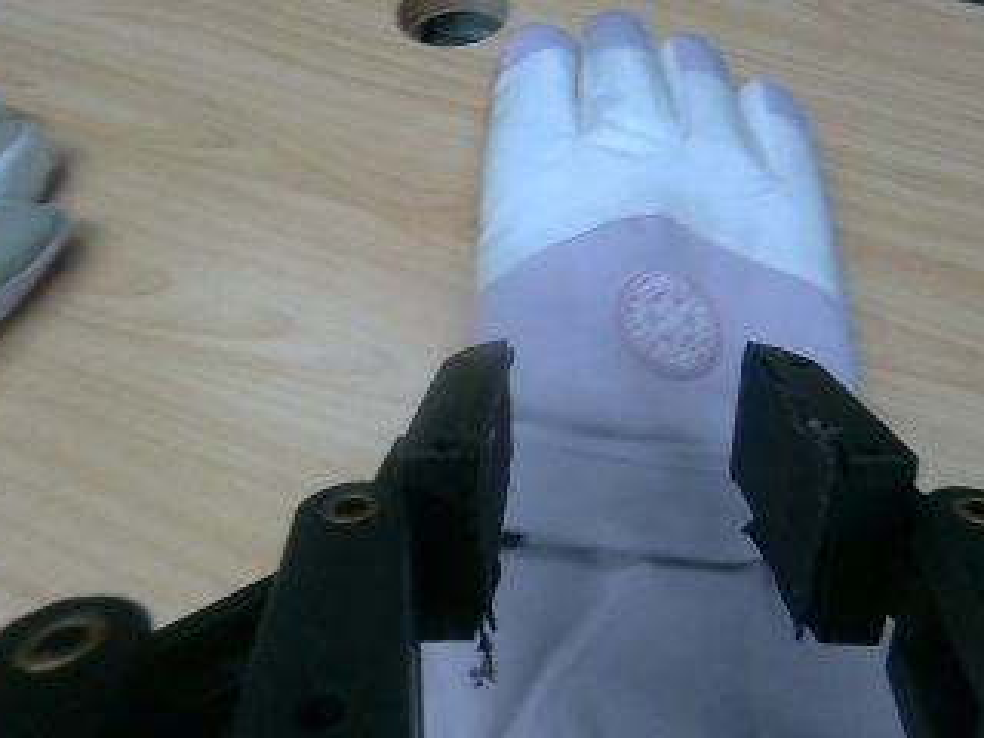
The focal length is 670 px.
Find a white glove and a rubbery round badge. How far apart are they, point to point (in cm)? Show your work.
White glove: pixel (656, 250), depth ≈ 18.7 cm
Rubbery round badge: pixel (665, 315), depth ≈ 17.9 cm
Offset in the image plane ≈ 1.9 cm
Depth offset = 18.7 - 17.9 = 0.8 cm
Distance = √(offset in the image plane² + depth offset²) = √(1.9² + 0.8²) = 2.1 cm
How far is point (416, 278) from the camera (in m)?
0.222
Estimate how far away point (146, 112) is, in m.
0.262
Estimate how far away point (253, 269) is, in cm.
22.5
